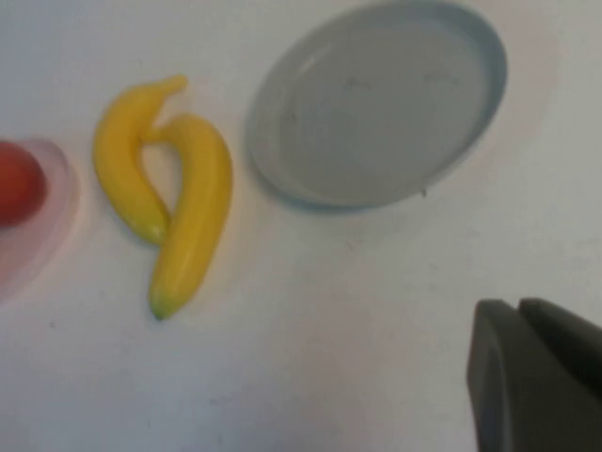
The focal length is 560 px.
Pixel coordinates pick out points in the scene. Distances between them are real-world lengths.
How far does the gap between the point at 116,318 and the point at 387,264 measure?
0.21 m

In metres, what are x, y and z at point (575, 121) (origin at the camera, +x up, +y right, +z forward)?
(0.069, 0.176, 0.356)

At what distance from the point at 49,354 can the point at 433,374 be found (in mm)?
285

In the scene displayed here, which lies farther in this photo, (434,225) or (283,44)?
(283,44)

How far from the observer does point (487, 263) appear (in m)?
0.33

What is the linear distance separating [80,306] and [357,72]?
0.28 metres

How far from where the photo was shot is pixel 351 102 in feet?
1.45

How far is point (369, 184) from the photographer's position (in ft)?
1.30

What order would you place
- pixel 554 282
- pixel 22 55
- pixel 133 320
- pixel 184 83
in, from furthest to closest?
pixel 22 55, pixel 184 83, pixel 133 320, pixel 554 282

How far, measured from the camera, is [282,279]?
15.04 inches

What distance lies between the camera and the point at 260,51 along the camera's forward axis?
0.49m

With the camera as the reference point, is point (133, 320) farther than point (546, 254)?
Yes

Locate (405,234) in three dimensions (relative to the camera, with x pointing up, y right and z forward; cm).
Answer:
(-0.2, 7.3, 36.4)

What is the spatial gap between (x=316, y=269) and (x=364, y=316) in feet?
0.16

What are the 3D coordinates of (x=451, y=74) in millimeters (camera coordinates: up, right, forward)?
(114, 115, 414)

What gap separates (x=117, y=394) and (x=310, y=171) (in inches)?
8.18

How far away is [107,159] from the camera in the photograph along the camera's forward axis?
1.490 ft

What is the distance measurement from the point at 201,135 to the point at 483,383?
37.3cm

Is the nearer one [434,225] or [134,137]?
[434,225]

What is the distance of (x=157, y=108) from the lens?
0.50 meters

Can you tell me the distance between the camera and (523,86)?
38.4cm

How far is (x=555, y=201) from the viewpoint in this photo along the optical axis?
33.5cm

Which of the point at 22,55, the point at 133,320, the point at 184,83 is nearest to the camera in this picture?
the point at 133,320
